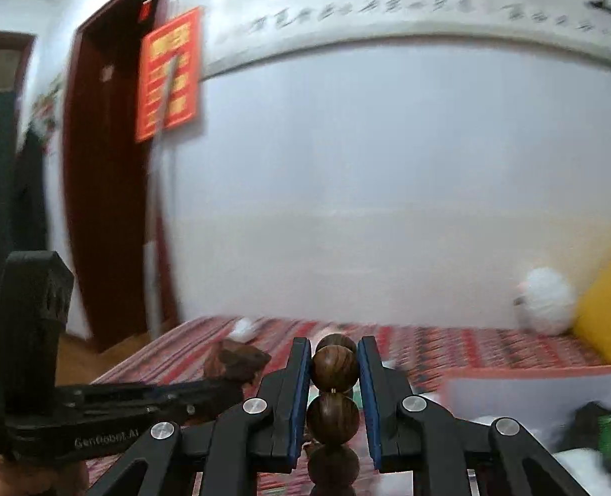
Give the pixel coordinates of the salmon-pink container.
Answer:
(591, 374)

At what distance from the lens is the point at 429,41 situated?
0.700m

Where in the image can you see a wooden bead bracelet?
(333, 412)

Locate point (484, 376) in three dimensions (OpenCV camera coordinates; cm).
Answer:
(25.9, 18.6, 36.5)

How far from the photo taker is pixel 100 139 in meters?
1.498

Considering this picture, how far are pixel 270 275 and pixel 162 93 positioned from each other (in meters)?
0.817

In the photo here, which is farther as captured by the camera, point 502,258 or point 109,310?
point 109,310

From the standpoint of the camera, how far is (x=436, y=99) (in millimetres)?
731

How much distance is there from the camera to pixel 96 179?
1518 mm

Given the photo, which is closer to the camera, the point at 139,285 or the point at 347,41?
the point at 347,41

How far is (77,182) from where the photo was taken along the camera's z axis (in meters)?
1.426

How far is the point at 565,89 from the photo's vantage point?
57.4cm

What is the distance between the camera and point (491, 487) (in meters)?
0.048

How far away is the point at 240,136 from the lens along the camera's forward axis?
37.43 inches

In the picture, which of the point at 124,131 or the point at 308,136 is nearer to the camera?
the point at 308,136

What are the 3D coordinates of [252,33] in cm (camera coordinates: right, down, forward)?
(-19.7, -73.8, 86.1)

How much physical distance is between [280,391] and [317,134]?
2.845 ft

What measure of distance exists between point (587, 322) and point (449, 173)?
1.890 feet

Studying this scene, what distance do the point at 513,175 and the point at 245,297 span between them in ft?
3.049
